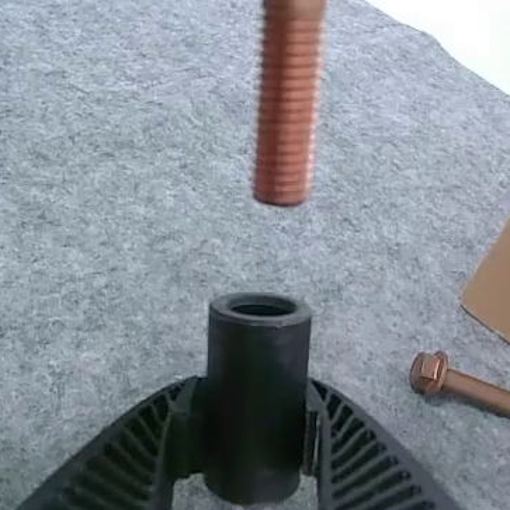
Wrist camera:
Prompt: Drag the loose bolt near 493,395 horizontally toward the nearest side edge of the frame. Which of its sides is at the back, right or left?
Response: left

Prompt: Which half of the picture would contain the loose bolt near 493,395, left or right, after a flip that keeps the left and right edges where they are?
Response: right

